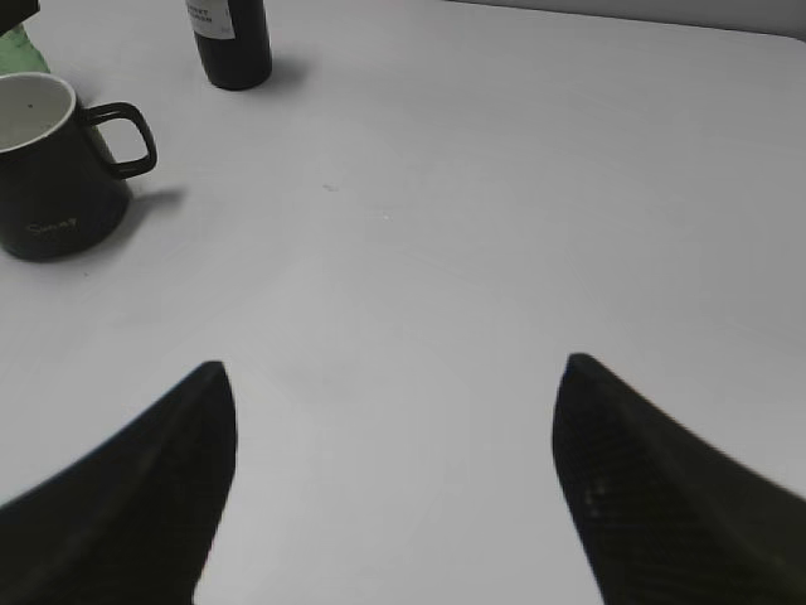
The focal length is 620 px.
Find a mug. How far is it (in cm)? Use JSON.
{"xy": [51, 189], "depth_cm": 36.6}
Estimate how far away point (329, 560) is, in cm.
29.4
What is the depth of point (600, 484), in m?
0.102
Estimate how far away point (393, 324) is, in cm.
37.9
